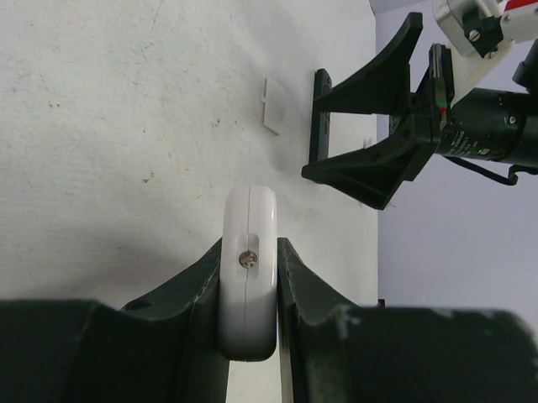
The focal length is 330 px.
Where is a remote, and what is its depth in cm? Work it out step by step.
Location: (249, 220)
Edges: (219, 273), (276, 273)
Size in the image = 276 − 219 = 57 px
Real size ≈ 1.6 cm
Distance = focal length × real size / size in the image = 330 × 1.6 / 57 = 9.3 cm
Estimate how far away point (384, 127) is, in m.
0.808
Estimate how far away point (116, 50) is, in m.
0.174
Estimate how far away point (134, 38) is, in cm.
18.4
